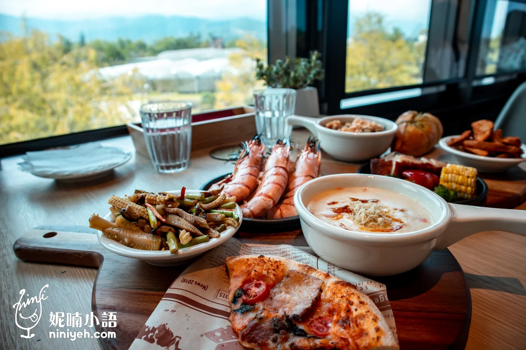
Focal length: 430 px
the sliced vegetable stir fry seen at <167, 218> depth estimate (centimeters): 43.4
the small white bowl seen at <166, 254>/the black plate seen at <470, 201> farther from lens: black plate
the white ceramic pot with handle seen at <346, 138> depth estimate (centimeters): 67.9
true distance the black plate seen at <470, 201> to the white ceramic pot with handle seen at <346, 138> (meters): 0.213
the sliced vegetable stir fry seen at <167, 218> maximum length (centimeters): 14.8
